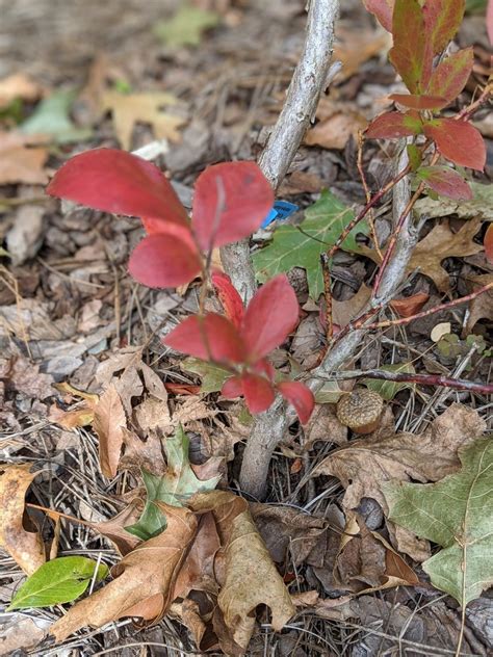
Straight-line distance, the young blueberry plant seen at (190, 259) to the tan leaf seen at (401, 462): 6 inches.
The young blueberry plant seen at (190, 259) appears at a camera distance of 11 inches.
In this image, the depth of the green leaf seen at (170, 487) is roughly 16 inches.
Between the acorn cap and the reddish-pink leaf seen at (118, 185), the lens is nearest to the reddish-pink leaf.
